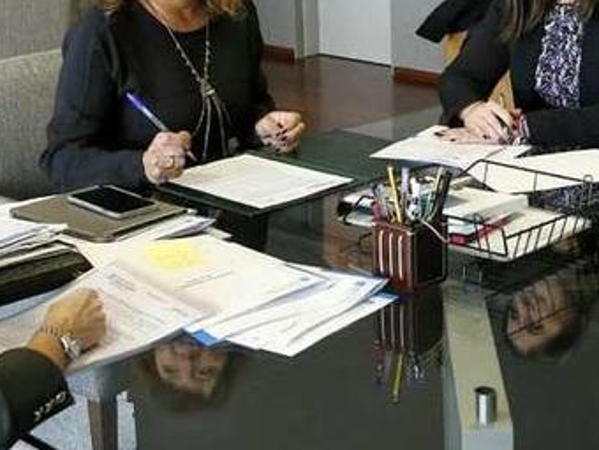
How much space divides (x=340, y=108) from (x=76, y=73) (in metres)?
3.90

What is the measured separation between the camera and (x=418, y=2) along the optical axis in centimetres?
694

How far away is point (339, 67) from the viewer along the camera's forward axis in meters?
7.51

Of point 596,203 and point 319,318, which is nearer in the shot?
point 319,318

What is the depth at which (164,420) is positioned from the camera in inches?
65.8

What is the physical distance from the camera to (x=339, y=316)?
1.86 metres

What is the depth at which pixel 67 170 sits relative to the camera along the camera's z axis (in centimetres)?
266

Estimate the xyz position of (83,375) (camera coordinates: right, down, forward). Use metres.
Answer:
(-0.26, 0.18, 1.74)

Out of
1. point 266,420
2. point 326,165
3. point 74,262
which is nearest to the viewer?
point 266,420

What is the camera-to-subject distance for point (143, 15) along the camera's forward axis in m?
2.83

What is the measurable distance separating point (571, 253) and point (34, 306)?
0.78 metres

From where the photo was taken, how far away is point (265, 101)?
10.0 ft

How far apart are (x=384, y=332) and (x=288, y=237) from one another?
1.35ft

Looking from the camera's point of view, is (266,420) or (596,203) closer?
(266,420)

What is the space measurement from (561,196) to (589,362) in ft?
2.21

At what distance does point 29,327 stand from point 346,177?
2.79ft

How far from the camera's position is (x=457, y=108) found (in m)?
3.01

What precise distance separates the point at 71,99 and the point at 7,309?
0.86 m

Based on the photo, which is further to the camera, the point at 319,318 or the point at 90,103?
the point at 90,103

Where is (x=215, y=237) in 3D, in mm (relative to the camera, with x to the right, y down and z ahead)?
(-128, 18, 2194)

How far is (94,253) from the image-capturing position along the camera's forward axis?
2134 mm

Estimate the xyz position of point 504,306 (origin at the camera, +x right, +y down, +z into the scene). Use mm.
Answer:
(278, 111, 1892)

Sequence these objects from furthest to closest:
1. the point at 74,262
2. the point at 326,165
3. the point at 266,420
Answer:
the point at 326,165 > the point at 74,262 > the point at 266,420
